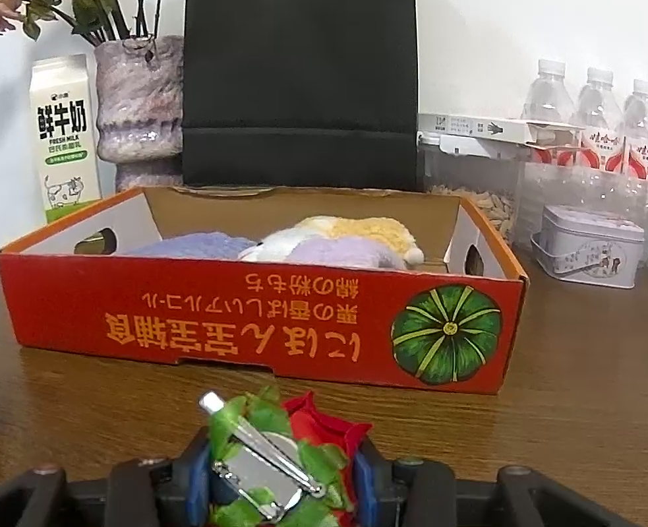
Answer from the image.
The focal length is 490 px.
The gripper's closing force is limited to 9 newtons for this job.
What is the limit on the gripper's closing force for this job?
The closing force is limited to 9 newtons.
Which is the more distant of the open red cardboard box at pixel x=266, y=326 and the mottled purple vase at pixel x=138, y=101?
the mottled purple vase
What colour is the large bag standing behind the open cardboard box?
The large bag is black.
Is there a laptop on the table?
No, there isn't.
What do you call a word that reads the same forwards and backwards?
A palindrome
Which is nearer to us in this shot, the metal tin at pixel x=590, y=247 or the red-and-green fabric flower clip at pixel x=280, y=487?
the red-and-green fabric flower clip
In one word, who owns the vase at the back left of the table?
Unknown
